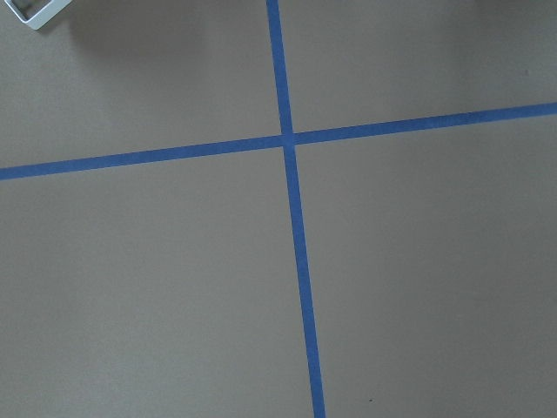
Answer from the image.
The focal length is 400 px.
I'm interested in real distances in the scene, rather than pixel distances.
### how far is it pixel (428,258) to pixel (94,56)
Roughly 33.0 centimeters.

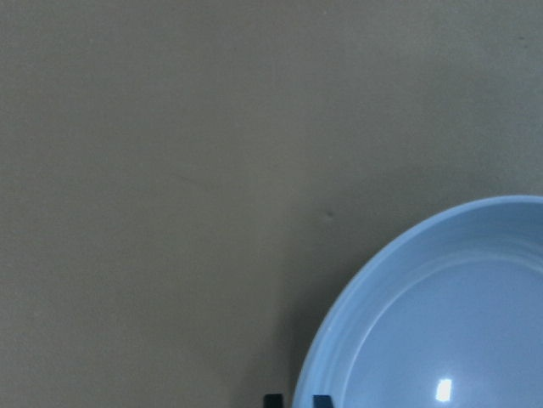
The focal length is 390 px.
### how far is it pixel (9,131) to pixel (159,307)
Roughly 8.9 centimeters.

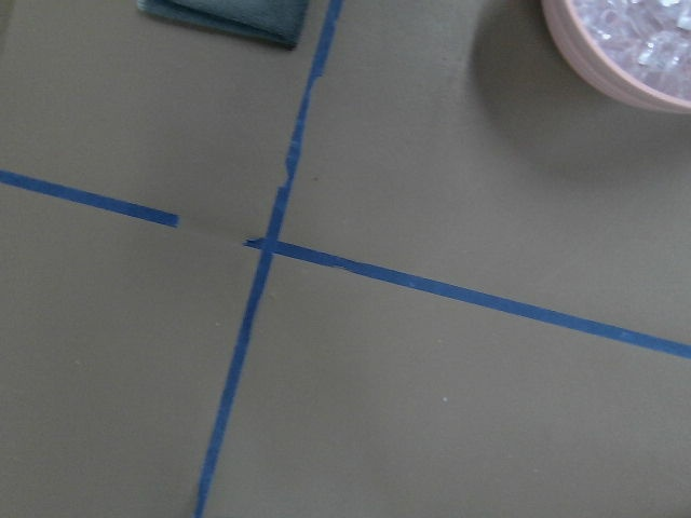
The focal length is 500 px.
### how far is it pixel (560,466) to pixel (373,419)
Roughly 14.9 centimeters.

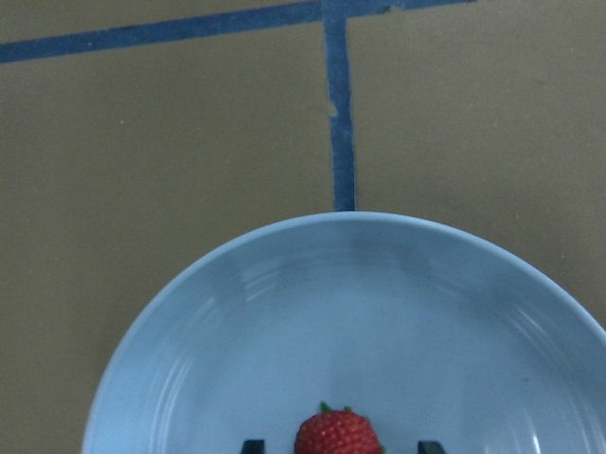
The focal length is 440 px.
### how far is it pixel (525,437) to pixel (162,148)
Roughly 18.5 centimeters.

